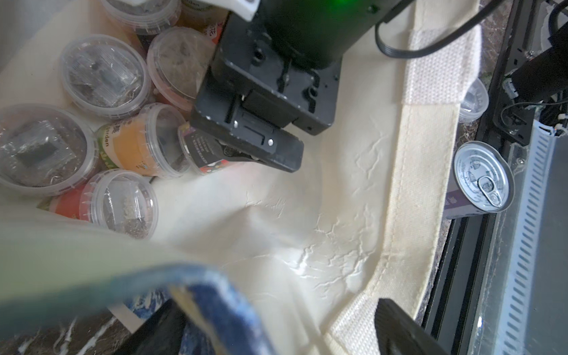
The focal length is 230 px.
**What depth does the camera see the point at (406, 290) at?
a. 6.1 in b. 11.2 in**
a

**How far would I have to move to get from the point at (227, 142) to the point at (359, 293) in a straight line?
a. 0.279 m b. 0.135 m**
b

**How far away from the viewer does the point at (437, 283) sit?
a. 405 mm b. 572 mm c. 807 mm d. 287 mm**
d

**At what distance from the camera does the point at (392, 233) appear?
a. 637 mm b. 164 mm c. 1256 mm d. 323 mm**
b

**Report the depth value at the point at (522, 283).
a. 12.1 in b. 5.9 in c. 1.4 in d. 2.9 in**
a

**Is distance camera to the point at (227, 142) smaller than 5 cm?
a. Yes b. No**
b

